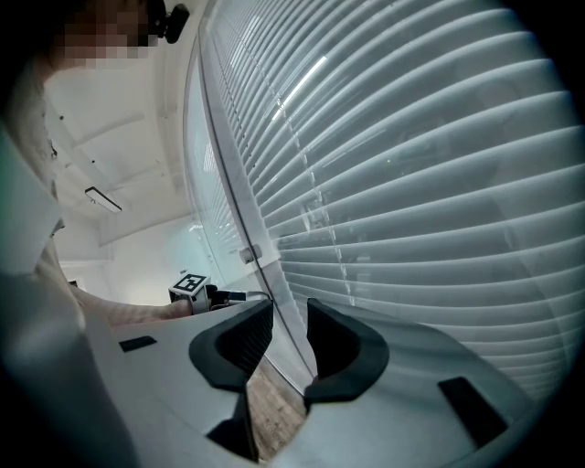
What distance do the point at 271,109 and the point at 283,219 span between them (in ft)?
0.561

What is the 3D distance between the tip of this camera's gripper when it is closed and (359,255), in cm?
9.0

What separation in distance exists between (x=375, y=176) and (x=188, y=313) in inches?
12.92

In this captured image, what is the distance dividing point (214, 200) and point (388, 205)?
598 mm

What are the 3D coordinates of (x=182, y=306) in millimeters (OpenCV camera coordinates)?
(-192, 132, 187)

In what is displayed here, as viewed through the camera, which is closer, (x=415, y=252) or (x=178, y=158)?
(x=415, y=252)

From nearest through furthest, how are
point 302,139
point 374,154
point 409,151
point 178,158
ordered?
point 409,151 → point 374,154 → point 302,139 → point 178,158

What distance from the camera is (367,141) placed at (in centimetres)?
9.6

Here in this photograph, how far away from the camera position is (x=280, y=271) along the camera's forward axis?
282mm

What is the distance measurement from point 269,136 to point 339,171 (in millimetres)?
131

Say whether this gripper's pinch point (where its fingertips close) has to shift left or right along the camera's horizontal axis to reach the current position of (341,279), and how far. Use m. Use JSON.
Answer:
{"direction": "right", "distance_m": 0.071}

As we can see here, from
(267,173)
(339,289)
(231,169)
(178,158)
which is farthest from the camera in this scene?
(178,158)

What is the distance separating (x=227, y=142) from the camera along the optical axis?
0.262 metres

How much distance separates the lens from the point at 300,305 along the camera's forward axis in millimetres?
272

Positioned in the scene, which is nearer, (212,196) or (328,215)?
(328,215)

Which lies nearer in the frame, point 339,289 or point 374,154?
point 374,154

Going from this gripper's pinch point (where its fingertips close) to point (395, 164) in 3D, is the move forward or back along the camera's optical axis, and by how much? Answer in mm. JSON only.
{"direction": "back", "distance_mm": 20}

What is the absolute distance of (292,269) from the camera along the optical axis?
0.819ft

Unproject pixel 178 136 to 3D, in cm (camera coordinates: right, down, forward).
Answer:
(-115.1, -97.0, 100.3)

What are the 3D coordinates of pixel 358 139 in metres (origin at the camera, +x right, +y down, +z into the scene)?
(0.059, -0.081, 0.101)

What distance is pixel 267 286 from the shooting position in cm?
27.8

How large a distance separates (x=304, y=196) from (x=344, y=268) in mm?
102

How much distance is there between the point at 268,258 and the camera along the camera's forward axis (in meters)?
0.279

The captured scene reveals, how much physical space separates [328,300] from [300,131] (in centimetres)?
23.7

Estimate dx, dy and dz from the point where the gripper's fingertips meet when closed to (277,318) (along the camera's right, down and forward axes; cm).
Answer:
(-2.7, 15.2, 18.7)

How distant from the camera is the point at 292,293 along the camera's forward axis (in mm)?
278

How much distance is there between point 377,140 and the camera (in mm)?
89
